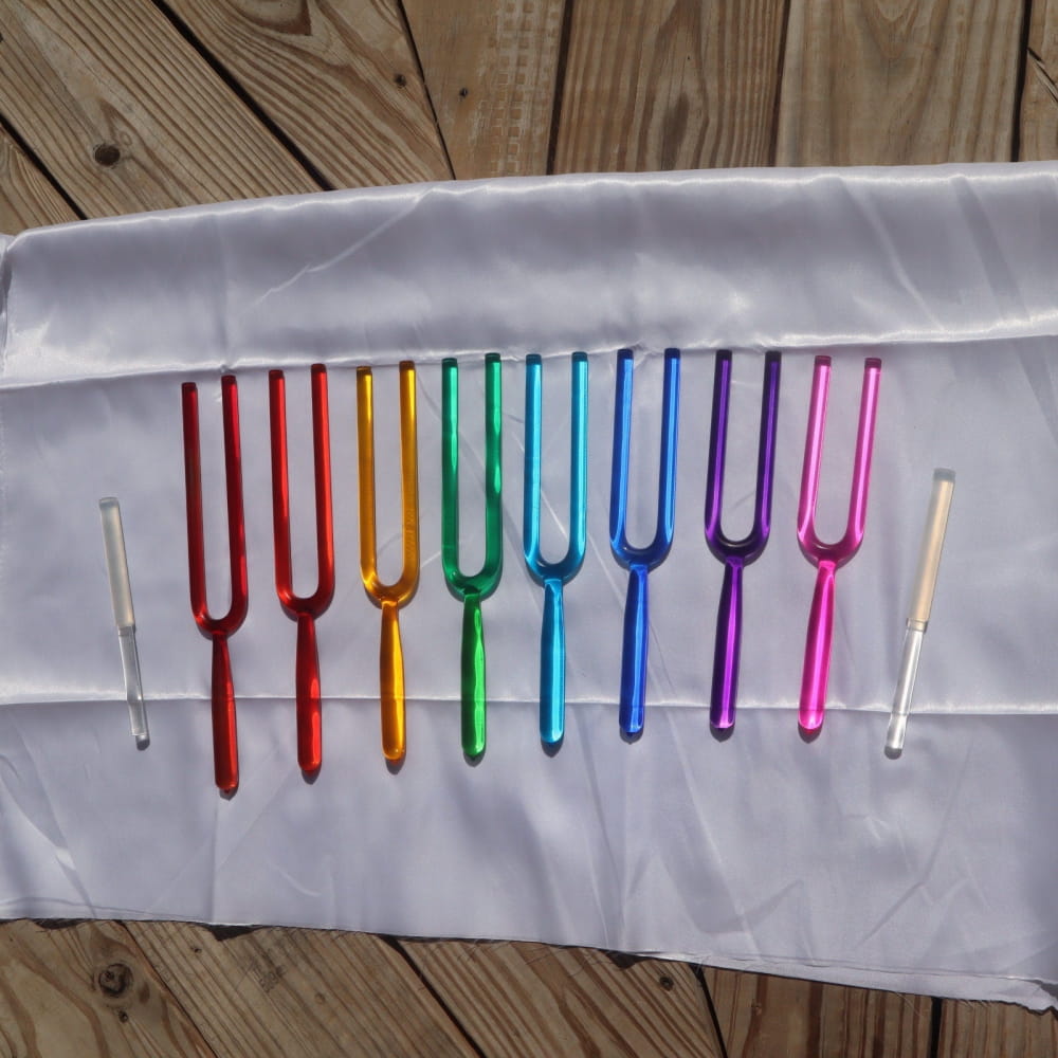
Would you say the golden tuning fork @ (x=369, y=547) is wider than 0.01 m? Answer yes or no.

Yes.

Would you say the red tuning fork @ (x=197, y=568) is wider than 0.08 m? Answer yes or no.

No.

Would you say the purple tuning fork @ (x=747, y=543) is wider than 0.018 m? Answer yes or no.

Yes.

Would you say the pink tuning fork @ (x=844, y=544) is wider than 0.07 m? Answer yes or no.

No.

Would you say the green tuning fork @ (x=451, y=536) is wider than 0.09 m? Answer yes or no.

No.

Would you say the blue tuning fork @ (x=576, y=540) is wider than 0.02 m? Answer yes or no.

Yes.

